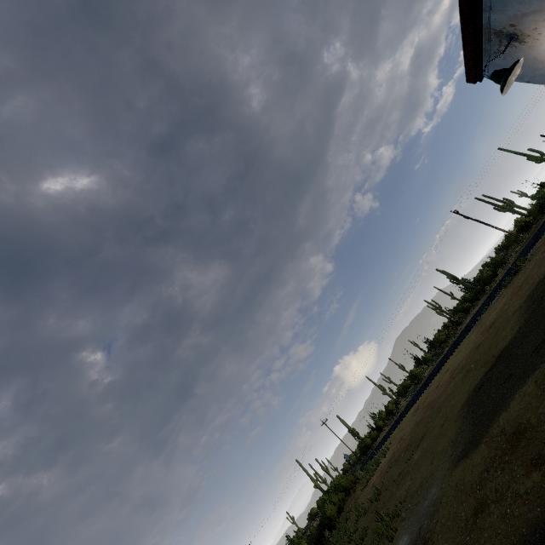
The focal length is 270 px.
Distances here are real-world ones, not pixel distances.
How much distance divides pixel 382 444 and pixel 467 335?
50.5 ft

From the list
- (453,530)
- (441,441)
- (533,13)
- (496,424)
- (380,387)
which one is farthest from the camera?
(380,387)

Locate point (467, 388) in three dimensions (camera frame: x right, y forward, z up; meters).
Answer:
(9.65, 13.52, -5.77)

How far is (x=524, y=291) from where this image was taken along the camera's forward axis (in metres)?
15.4

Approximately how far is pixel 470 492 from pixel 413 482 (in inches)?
256

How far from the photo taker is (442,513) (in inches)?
290

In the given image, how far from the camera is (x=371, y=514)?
1548cm

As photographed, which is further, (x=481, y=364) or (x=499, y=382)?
(x=481, y=364)

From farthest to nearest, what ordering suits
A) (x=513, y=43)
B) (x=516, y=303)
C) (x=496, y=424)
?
(x=516, y=303) > (x=496, y=424) > (x=513, y=43)

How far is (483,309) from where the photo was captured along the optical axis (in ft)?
82.4

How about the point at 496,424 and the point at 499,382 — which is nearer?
the point at 496,424

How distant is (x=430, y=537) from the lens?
7.17m

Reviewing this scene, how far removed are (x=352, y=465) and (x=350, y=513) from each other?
39.5 meters

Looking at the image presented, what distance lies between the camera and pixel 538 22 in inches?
142

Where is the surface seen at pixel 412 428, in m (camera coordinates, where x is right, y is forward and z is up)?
(10.49, 20.41, -11.70)

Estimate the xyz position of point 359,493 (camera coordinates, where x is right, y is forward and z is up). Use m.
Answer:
(7.44, 23.23, -18.84)

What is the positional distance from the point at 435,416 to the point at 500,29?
718 inches

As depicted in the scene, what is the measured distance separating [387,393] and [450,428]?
246ft

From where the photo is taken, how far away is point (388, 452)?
23.0 meters

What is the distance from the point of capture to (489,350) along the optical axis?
14.3 metres

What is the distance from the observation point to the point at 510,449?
6305 mm

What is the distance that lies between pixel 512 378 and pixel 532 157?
5686 cm

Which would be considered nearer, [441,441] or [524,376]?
[524,376]
